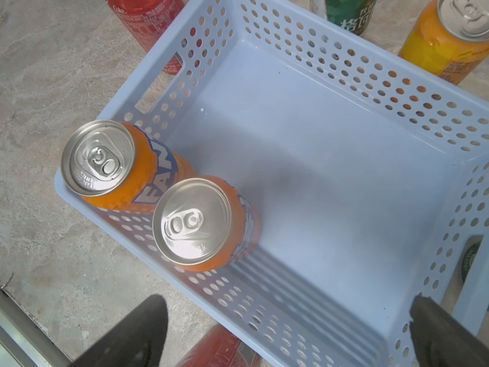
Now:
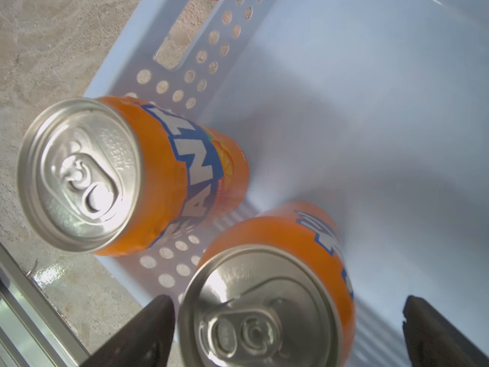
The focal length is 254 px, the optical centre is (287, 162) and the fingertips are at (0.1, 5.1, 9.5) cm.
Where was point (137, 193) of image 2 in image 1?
[132, 162]
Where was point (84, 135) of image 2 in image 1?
[102, 138]
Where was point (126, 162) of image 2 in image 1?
[126, 149]
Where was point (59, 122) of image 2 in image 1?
[89, 131]
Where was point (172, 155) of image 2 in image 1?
[149, 148]
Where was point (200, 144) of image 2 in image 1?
[164, 149]
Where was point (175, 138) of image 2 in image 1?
[151, 141]
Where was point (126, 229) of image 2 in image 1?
[123, 183]
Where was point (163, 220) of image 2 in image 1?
[143, 182]
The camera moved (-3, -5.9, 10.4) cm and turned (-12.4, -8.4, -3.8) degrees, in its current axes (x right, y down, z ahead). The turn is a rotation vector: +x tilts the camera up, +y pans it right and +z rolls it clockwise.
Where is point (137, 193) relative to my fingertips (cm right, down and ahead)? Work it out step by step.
Same point in image 1: (132, 162)
Lens distortion: small
With the camera's turn undone = (132, 162) rotated by (12.4, 8.4, 3.8) degrees = (178, 99)
Parallax in y = 99 − 193 = -94 px
Pixels from centre = 99 − 162 = -63 px
Depth = (focal length × move down − pixels from centre × move ahead) ÷ parallax = (254 × (-5.9) − (-63) × 10.4) ÷ (-94) = (-1498.6 − (-655.2)) ÷ (-94) = -843.4 ÷ (-94) = 9.0 cm
Right of the camera = (x − centre x) × depth ÷ focal length = (137 − 287) × 9.0 ÷ 254 = -5.3 cm
Down from the camera = (y − centre y) × depth ÷ focal length = (193 − 162) × 9.0 ÷ 254 = 1.1 cm
Offset = (right, down, depth) − fingertips = (-5.3, 1.1, 9.0) − (0.1, 5.1, 9.5) = (-5.4, -4.0, -0.5) cm
Between the fingers? no
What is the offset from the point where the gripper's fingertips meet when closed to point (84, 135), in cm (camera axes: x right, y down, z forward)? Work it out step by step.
Same point in image 1: (102, 138)
Lens distortion: small
With the camera's turn undone = (102, 138) rotated by (12.4, 8.4, 3.8) degrees = (150, 74)
Parallax in x = 150 − 84 = 66 px
Pixels from centre = 150 − 287 = -137 px
Depth = (focal length × move right − pixels from centre × move ahead) ÷ parallax = (254 × (-3) − (-137) × 10.4) ÷ 66 = (-762 − (-1424.8)) ÷ 66 = 662.8 ÷ 66 = 10.0 cm
Right of the camera = (x − centre x) × depth ÷ focal length = (84 − 287) × 10.0 ÷ 254 = -8.0 cm
Down from the camera = (y − centre y) × depth ÷ focal length = (135 − 162) × 10.0 ÷ 254 = -1.1 cm
Offset = (right, down, depth) − fingertips = (-8.0, -1.1, 10.0) − (0.1, 5.1, 9.5) = (-8.1, -6.2, 0.5) cm
Between the fingers? no
